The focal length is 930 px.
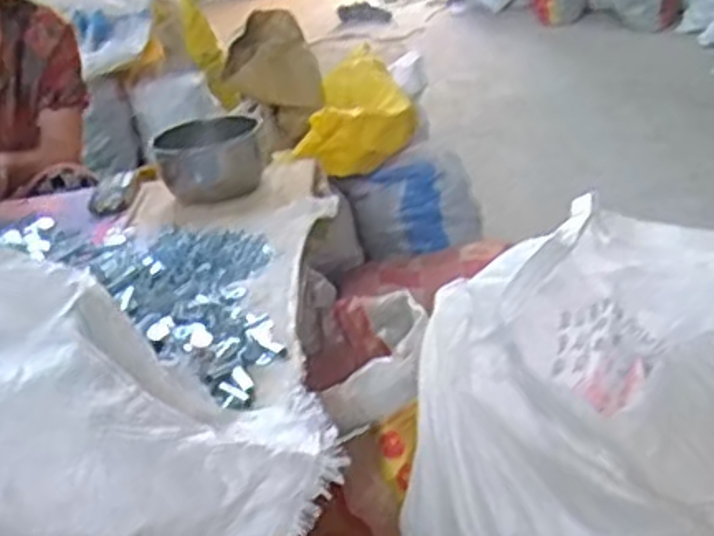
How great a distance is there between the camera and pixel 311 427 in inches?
29.32

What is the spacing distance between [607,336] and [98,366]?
1.735 ft

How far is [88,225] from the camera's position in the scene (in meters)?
1.284

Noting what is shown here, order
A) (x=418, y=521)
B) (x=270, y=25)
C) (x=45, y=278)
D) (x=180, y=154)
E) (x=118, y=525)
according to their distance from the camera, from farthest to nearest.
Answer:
(x=270, y=25) → (x=180, y=154) → (x=418, y=521) → (x=45, y=278) → (x=118, y=525)

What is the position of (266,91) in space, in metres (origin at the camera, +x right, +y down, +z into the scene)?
(-0.168, -0.331, 1.780)

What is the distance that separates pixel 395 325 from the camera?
1.170 meters

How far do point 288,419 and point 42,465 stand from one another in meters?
0.208

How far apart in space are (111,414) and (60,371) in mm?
48

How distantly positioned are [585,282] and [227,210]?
571mm

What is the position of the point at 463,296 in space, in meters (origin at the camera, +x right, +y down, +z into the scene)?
(0.095, 0.026, 0.820)

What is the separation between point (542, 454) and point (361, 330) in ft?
1.219

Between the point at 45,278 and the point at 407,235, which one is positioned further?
the point at 407,235

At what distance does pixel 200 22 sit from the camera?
8.731ft

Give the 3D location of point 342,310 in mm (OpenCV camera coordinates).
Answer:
(-17, 53, 1177)

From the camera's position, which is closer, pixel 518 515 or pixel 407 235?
pixel 518 515

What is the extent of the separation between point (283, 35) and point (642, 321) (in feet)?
3.601

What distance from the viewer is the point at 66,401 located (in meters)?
0.647

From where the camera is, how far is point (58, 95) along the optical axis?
5.362 feet

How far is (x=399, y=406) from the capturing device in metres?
1.043

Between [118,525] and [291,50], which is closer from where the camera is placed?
[118,525]

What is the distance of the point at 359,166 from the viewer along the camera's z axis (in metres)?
1.525

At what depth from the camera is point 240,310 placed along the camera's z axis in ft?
3.319

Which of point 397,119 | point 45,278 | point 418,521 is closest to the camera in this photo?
point 45,278
